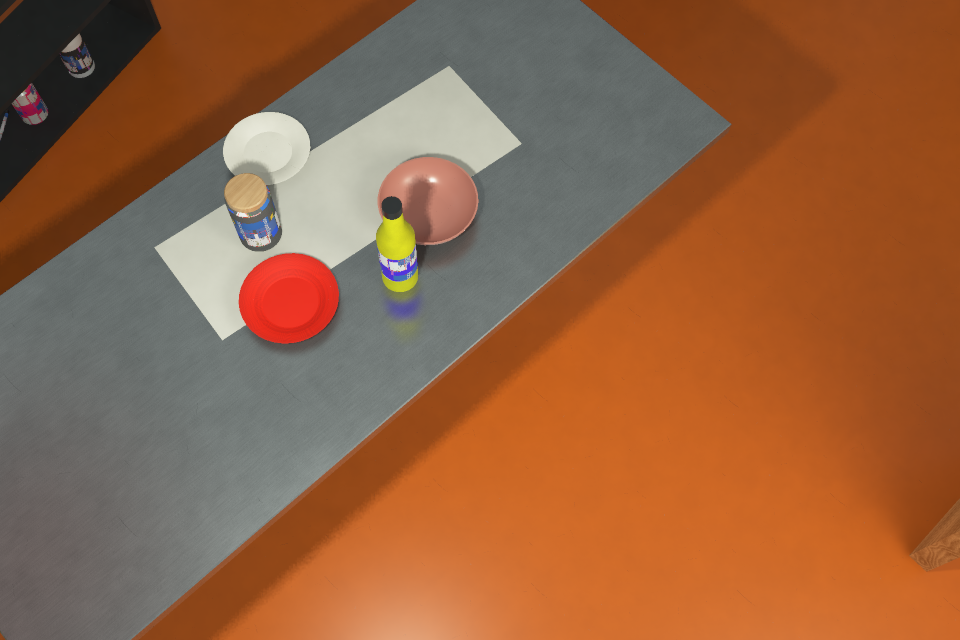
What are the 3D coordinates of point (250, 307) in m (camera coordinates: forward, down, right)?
(1.657, -0.020, -0.371)

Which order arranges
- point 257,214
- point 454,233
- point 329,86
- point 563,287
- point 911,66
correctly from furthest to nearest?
point 911,66
point 563,287
point 329,86
point 454,233
point 257,214

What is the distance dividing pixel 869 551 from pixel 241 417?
4.524 feet

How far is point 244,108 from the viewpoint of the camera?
2.61 meters

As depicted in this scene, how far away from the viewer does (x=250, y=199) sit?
1590mm

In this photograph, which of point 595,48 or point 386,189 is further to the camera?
point 595,48

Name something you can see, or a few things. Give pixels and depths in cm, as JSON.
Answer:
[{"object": "bottle", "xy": [396, 247], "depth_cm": 155.4}]

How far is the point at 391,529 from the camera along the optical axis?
7.160 ft

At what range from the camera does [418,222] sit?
1.74 metres

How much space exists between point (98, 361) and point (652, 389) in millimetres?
1218

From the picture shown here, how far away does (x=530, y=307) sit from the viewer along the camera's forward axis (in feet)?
7.87

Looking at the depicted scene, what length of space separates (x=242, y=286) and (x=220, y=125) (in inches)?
41.78

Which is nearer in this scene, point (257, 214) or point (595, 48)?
point (257, 214)

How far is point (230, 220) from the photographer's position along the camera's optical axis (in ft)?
5.70

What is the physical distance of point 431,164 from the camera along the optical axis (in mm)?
1752

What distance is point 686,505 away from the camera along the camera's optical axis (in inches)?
87.19

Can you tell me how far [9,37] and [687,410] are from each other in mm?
1802

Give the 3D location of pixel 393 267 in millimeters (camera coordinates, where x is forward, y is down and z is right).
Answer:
(1607, -82, -136)
